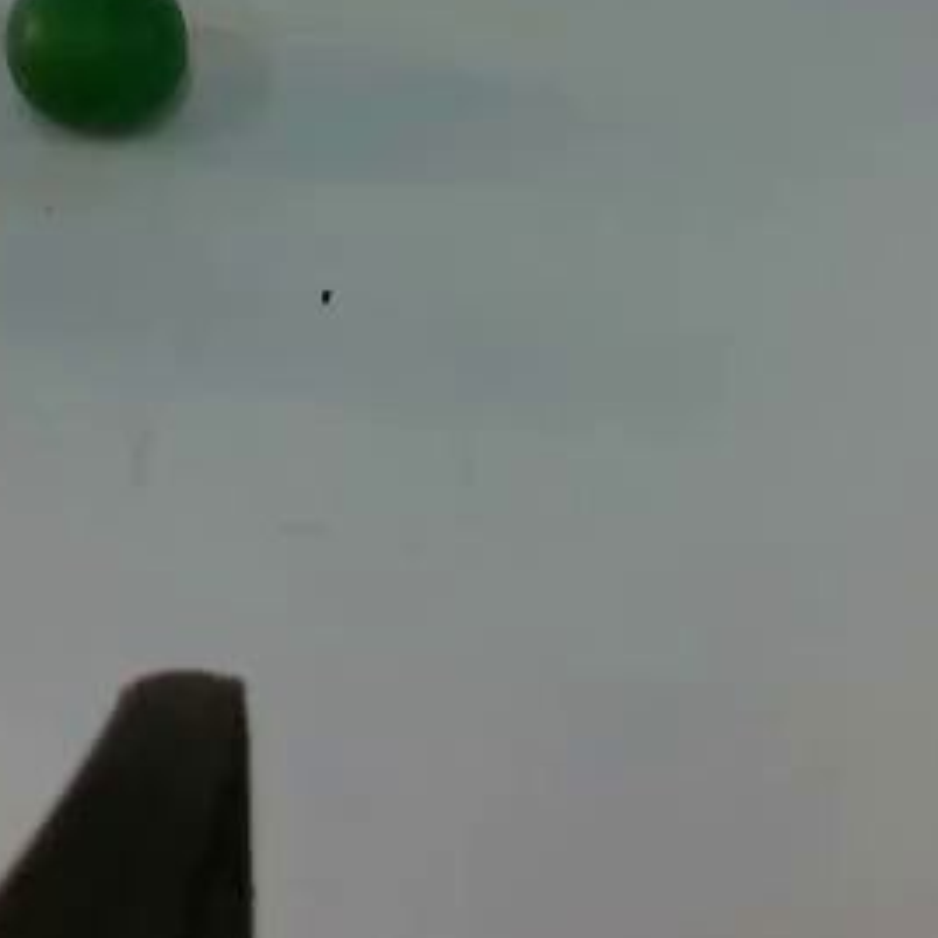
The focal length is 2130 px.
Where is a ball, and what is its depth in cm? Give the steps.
Position in the image: (99, 29)
Edge pixels: (5, 45), (187, 45)
Apparent size = 187 - 5 = 182 px
Actual size ≈ 4.4 cm
Depth = focal length × actual size / apparent size = 2130 × 4.4 / 182 = 51.5 cm
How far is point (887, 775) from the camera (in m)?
0.420
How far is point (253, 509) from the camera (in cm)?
46.3
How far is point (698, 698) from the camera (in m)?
0.431
